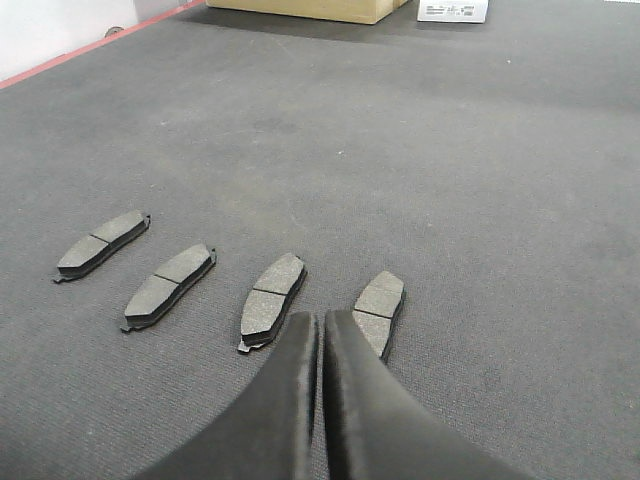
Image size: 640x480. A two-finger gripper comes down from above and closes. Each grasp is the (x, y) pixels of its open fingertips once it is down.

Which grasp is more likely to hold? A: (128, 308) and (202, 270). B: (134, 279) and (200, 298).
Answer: B

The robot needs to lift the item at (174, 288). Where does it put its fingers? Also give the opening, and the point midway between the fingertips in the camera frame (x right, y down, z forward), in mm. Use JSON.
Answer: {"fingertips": [[142, 270], [198, 303]], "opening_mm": 78, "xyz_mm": [-138, 58, 459]}

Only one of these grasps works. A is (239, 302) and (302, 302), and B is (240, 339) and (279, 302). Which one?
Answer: A

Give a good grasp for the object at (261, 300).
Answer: [[243, 292], [301, 305]]

